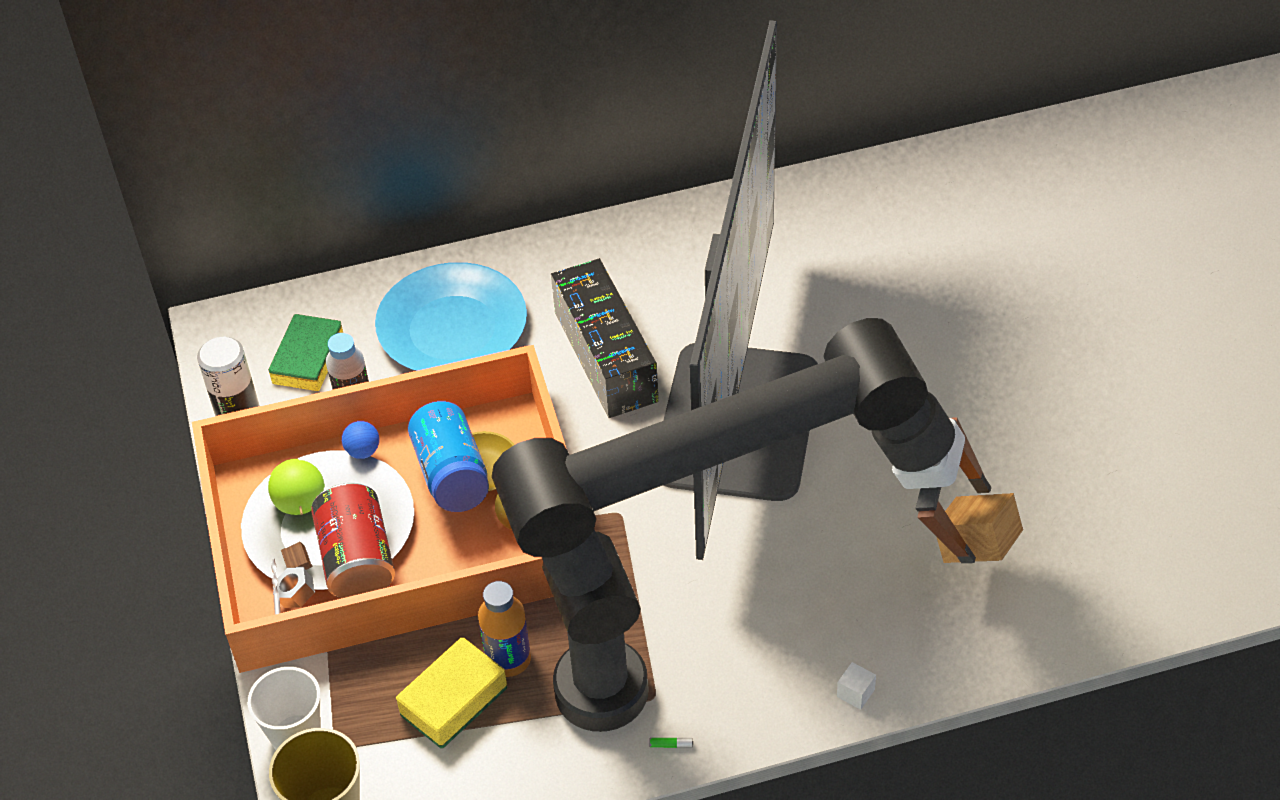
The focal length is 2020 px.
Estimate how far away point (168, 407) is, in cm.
345.9
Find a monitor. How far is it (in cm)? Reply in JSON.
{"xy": [733, 319], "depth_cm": 215.5}
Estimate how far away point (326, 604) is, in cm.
213.0
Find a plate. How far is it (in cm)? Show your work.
Position in the image: (449, 315)
Endpoints: (375, 329), (522, 296)
Apparent span = √((522 - 375)² + (329 - 296)²) = 151 px
Real span ≈ 18.4 cm
Distance from the camera = focal length · real span / apparent span = 2020 · 18.4 / 151 = 246.1 cm
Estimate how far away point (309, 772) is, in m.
2.05
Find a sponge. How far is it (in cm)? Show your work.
Position in the image: (452, 692)
Endpoints: (415, 726), (488, 658)
Apparent span = √((488 - 415)² + (726 - 658)²) = 100 px
Real span ≈ 10.4 cm
Distance from the camera = focal length · real span / apparent span = 2020 · 10.4 / 100 = 210.1 cm
